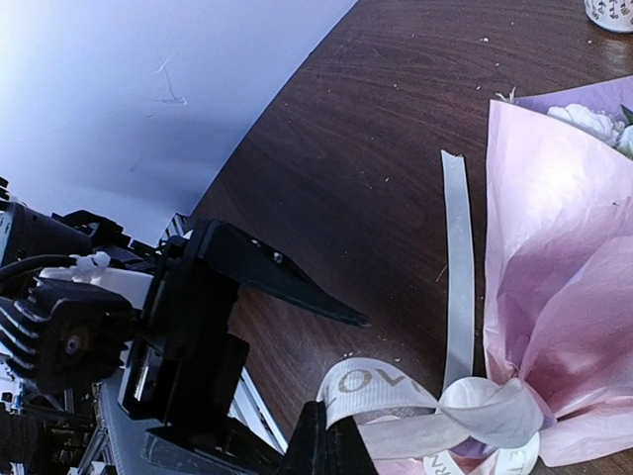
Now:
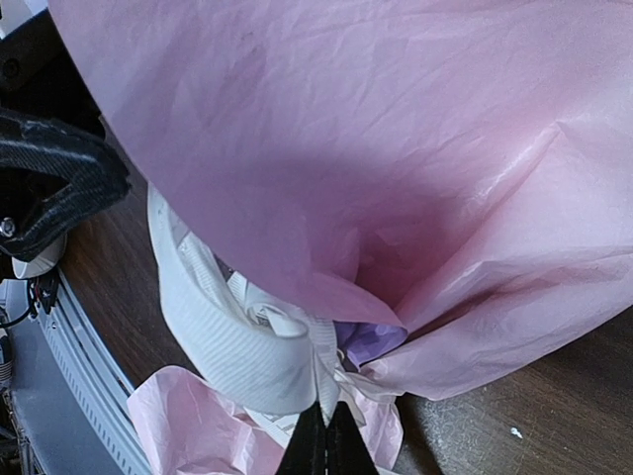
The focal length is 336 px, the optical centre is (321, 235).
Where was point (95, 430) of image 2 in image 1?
hidden
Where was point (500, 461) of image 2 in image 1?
out of view
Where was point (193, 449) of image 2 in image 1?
out of view
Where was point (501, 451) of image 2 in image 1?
out of view
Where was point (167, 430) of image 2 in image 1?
out of view
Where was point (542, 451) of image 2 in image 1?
out of view
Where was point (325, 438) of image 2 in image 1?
on the gripper
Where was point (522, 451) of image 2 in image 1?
out of view
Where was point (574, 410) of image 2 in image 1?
out of view
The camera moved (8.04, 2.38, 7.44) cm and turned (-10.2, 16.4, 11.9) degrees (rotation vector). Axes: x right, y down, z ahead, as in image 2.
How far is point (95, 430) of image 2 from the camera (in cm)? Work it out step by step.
In image 1: hidden, so can't triangulate
Estimated depth ≈ 29.8 cm
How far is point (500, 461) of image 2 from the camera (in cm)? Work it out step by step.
In image 1: out of view, so can't triangulate
Estimated depth ≈ 13.8 cm
